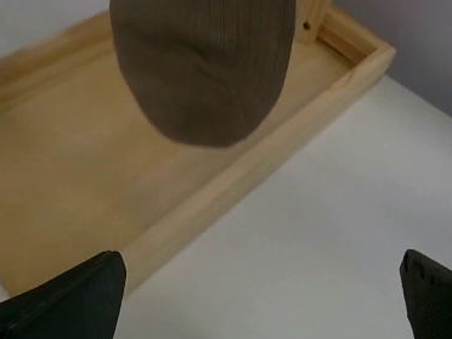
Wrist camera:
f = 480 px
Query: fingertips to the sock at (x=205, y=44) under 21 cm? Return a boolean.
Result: True
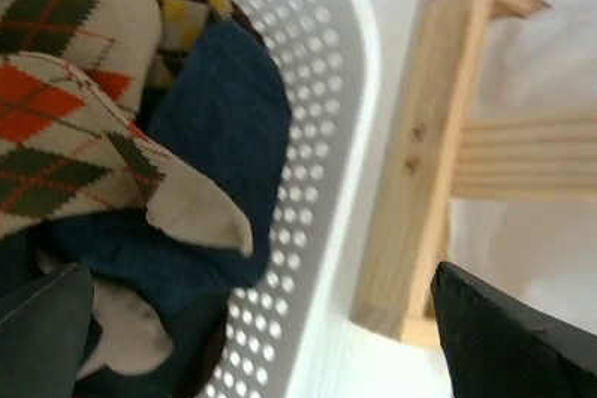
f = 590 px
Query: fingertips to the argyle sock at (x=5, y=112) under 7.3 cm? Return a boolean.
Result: False
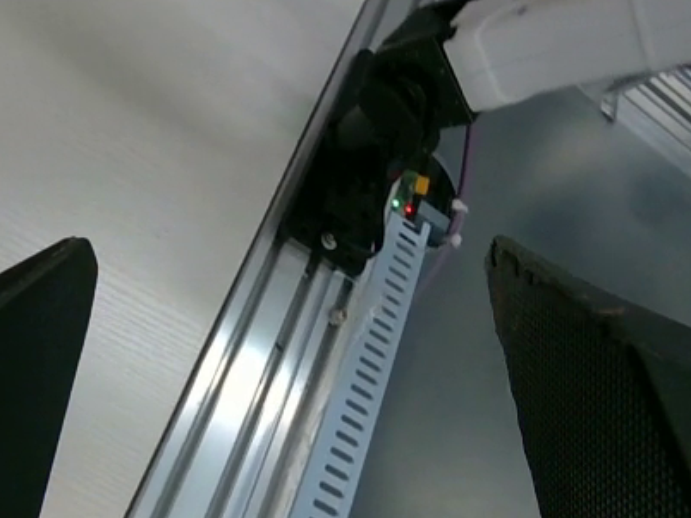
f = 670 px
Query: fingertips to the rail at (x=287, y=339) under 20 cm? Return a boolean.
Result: False
